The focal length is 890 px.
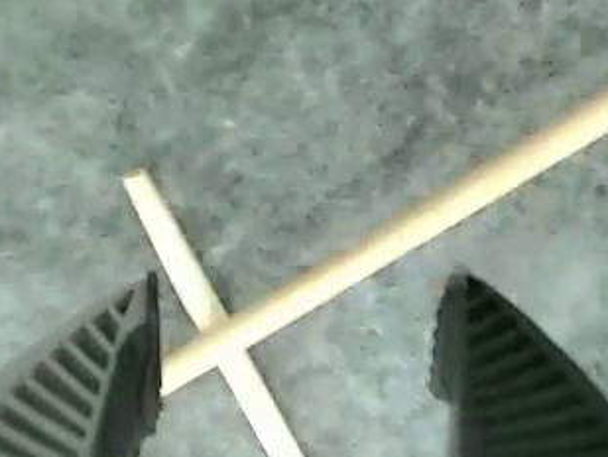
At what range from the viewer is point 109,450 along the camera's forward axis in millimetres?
99

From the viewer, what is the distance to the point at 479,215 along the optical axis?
157mm

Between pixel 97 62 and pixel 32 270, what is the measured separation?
0.040m

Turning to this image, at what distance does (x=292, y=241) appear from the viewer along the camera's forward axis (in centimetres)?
15.6

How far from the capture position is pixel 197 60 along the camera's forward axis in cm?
14.0

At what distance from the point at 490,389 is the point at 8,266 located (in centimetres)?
8.7

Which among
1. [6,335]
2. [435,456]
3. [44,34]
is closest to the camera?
[44,34]

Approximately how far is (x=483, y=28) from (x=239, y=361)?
7.3 centimetres

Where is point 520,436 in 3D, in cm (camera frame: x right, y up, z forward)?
(2.3, -2.2, 10.0)

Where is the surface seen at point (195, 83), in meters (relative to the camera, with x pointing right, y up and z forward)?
(-0.017, 0.023, 0.142)

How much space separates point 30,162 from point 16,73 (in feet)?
0.051

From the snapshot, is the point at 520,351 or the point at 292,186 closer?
the point at 520,351

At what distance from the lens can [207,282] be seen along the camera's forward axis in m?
0.158

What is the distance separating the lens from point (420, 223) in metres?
0.157

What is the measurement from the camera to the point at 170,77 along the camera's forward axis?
141 mm

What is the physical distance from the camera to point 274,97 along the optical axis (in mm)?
144

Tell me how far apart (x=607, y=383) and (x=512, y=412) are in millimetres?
80

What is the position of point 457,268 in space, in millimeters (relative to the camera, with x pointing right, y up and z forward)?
(27, -7, 161)

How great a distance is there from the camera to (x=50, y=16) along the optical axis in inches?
5.30

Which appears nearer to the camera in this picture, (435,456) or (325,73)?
(325,73)

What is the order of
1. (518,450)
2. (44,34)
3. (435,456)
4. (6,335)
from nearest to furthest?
(518,450) → (44,34) → (6,335) → (435,456)

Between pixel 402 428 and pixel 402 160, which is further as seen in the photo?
pixel 402 428

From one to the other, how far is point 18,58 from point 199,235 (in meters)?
0.043
